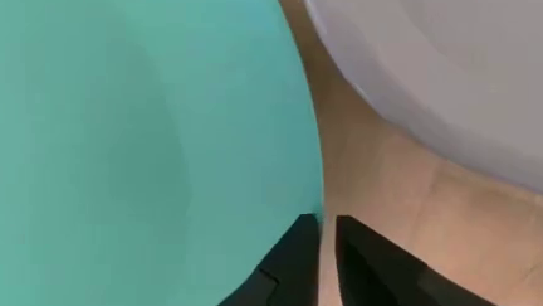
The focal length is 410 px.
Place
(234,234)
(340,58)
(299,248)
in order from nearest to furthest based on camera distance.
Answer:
(299,248) < (340,58) < (234,234)

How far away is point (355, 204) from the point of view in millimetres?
121

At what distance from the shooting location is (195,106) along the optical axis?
0.409 ft

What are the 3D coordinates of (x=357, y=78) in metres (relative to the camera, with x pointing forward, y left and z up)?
(0.107, -0.023, 0.019)

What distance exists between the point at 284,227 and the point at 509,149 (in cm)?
6.5

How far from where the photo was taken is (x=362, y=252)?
3.20 inches

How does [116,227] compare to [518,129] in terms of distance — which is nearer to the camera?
[518,129]

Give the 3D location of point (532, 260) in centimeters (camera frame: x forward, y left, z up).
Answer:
(11.6, -7.7, -3.2)

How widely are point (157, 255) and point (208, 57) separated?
0.07 m

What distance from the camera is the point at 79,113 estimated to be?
0.13 meters

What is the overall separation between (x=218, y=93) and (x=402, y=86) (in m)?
0.05

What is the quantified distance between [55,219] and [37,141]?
0.03m

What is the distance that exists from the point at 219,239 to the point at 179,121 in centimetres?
3.9

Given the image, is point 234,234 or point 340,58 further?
point 234,234

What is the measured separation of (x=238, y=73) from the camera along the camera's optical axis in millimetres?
120

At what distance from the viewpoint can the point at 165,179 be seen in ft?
0.43

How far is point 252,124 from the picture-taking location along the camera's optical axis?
0.399 feet

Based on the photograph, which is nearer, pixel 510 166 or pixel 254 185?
pixel 510 166

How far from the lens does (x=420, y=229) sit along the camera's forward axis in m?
0.12

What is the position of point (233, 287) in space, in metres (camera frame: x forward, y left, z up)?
(0.133, 0.012, -0.044)

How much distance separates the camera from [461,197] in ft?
0.38

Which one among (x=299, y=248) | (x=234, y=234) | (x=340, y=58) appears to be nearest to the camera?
(x=299, y=248)
